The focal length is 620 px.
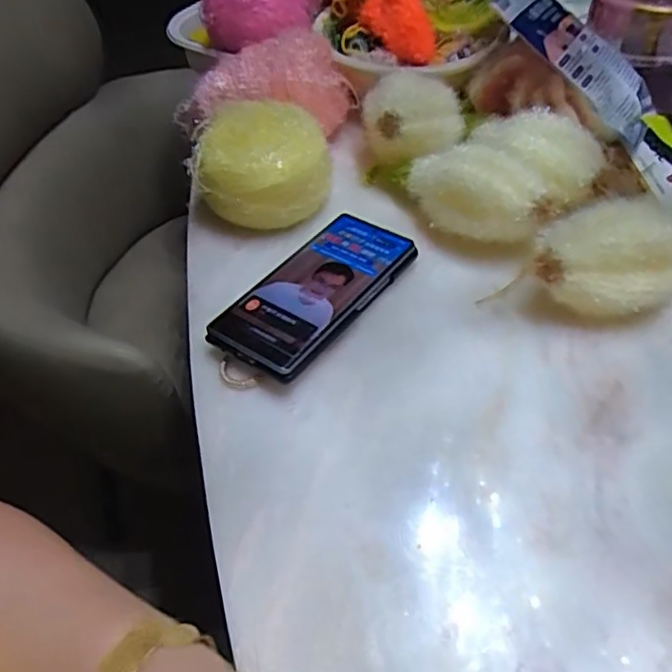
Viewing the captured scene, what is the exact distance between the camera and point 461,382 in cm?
41.5

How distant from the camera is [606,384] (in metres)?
0.409

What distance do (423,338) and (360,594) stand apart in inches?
7.27

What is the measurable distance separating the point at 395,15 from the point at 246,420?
41.3 centimetres

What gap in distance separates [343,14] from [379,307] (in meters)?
0.362

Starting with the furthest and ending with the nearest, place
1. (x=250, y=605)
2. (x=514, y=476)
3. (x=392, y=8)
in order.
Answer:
(x=392, y=8)
(x=514, y=476)
(x=250, y=605)

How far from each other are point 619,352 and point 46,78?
0.727m

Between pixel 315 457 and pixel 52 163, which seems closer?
pixel 315 457

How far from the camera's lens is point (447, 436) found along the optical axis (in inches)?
15.15

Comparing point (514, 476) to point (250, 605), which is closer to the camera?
point (250, 605)

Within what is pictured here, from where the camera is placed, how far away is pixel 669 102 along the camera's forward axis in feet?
1.894

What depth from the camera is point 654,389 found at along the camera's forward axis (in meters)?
0.404

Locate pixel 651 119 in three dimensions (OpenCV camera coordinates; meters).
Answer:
(0.288, -0.198, 0.562)

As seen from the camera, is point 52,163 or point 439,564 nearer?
point 439,564

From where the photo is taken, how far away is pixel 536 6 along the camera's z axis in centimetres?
53.0

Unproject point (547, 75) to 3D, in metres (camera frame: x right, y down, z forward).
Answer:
(0.187, -0.231, 0.545)

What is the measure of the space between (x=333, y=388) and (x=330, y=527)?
96 mm

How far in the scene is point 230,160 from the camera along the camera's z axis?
50.1 cm

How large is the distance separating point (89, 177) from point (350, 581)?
0.764 metres

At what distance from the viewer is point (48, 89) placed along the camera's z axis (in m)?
0.782

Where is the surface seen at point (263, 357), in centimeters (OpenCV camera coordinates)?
(-4.8, 1.4, 40.9)

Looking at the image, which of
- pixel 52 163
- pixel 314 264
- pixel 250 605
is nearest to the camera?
pixel 250 605

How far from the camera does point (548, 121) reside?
19.52 inches
